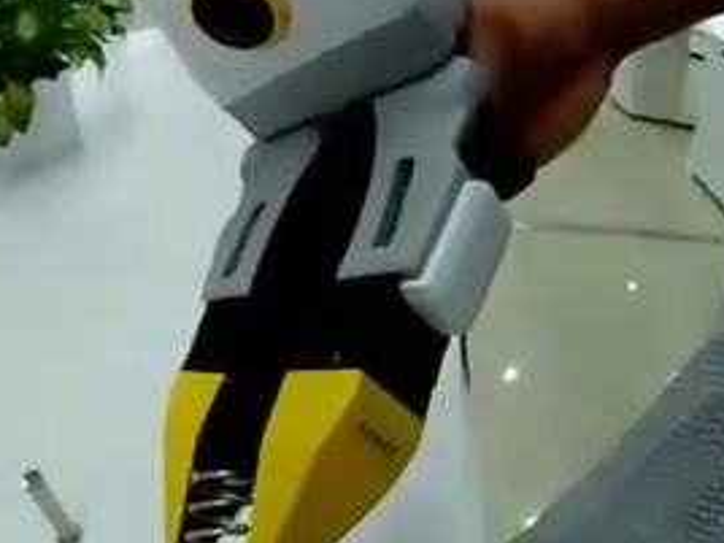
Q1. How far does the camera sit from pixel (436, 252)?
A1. That's 118 millimeters.

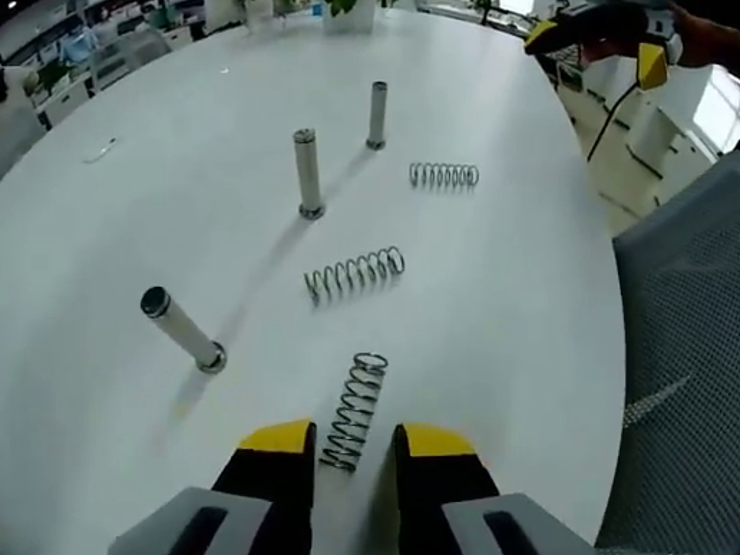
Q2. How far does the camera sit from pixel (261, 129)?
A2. That's 260 millimeters.

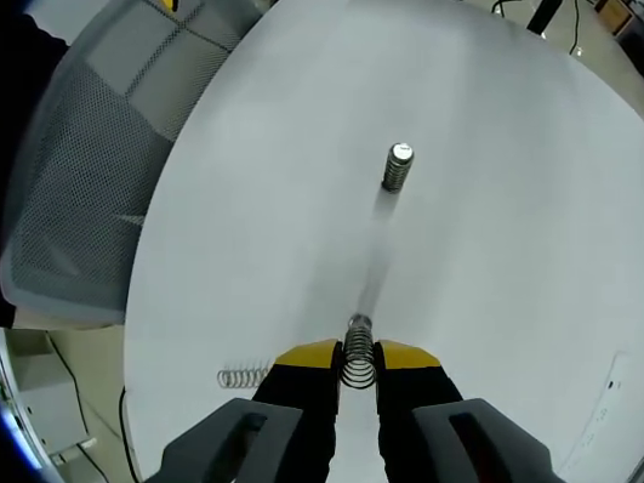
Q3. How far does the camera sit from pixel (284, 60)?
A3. That's 225 millimeters.

